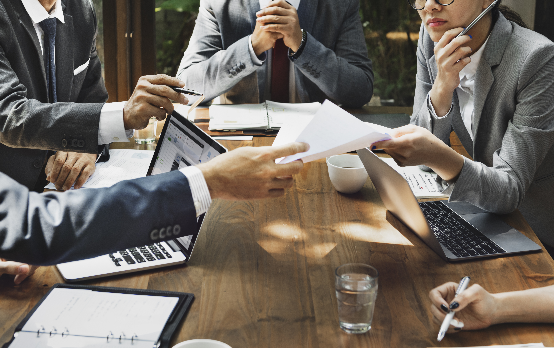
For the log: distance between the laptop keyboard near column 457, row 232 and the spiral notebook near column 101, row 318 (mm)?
702 mm
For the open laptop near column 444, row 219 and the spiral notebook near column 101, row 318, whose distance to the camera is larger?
the open laptop
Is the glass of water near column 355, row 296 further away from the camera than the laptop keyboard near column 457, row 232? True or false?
false
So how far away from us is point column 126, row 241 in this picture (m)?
1.010 m
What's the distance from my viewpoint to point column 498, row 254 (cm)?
115.9 cm
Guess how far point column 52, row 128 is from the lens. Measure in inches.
55.2 in
